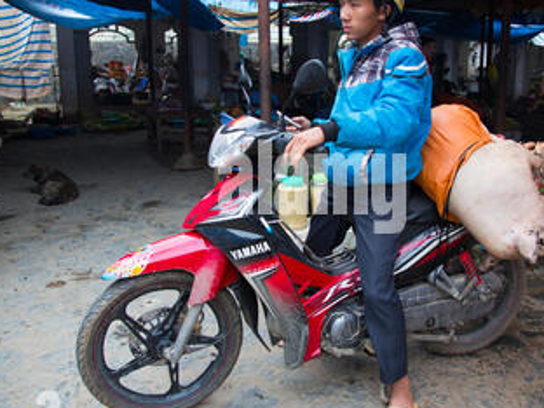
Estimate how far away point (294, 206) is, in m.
3.693
